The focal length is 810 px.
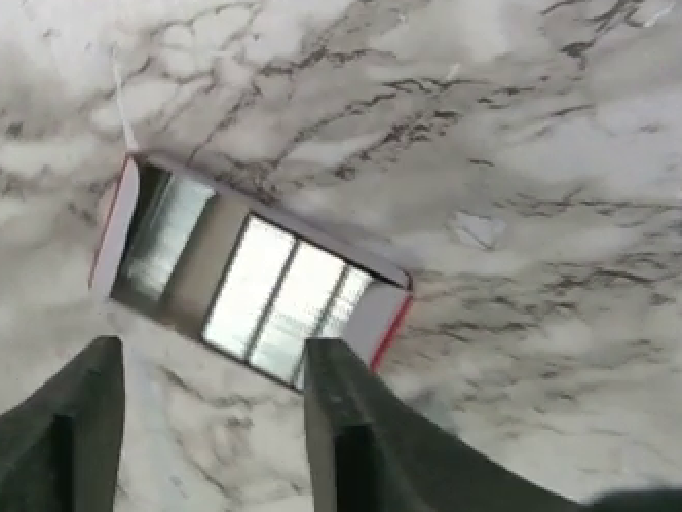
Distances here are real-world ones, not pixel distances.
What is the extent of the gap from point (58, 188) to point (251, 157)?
2.12 inches

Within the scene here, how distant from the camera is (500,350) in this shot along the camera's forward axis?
19.5cm

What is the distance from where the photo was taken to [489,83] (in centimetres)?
17.3

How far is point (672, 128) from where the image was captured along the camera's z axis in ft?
0.554

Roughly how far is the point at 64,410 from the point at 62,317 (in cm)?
12.3

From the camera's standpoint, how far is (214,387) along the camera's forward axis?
0.215m

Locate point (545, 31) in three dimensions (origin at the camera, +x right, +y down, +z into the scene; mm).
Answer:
(41, -45, 167)

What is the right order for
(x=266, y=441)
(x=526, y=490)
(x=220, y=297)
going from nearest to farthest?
(x=526, y=490) → (x=220, y=297) → (x=266, y=441)

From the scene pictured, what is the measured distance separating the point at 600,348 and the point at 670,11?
73 millimetres

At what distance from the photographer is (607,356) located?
0.189 meters

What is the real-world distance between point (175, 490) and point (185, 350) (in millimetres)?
47

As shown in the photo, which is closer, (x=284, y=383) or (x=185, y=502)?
(x=284, y=383)

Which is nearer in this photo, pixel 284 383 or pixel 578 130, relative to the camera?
pixel 578 130

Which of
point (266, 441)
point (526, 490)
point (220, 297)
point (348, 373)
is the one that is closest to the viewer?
point (526, 490)

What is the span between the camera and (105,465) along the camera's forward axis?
118 millimetres

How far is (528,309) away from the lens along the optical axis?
18.9 cm

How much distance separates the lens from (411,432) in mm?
98

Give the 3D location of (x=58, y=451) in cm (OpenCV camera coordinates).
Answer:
(-3.2, 2.2, 9.0)

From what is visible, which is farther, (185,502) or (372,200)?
(185,502)

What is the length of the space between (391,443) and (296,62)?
10.7 cm

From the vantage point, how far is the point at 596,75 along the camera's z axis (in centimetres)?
16.8

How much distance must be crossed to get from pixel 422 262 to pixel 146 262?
0.068 m

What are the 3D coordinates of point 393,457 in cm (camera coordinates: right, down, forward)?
(0.6, 2.2, 9.0)
